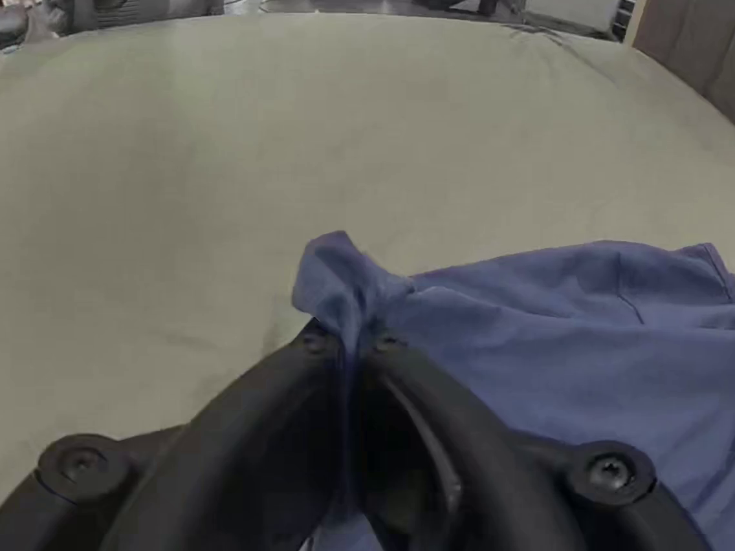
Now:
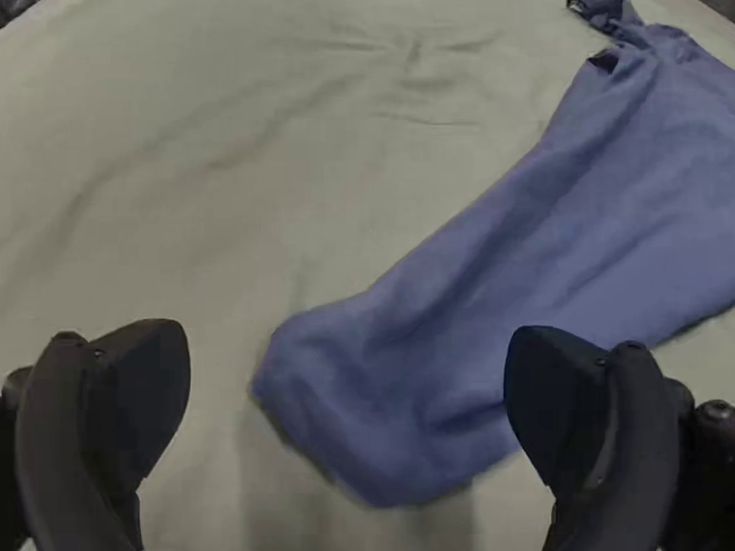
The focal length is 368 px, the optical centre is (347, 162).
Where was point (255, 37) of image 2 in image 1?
[77, 288]
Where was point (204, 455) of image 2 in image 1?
out of view
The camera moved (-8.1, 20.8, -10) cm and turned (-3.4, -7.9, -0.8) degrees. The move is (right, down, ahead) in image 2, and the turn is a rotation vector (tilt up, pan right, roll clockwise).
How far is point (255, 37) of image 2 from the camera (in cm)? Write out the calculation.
In image 1: (77, 288)
Lens distortion: too large to triangulate
Depth ≈ 35.6 cm
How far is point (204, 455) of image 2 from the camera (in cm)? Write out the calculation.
In image 1: out of view, so can't triangulate
Depth ≈ 10.0 cm
